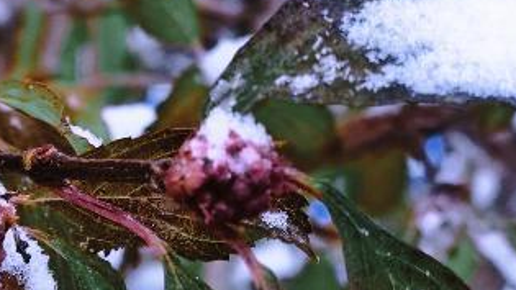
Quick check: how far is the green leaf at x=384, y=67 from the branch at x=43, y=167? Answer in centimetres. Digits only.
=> 3.6
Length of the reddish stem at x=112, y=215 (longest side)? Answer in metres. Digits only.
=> 0.013
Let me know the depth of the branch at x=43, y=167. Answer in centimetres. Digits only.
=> 16.1
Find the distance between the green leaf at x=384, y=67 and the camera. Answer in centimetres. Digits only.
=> 15.1
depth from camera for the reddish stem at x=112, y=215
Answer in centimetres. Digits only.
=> 16.2
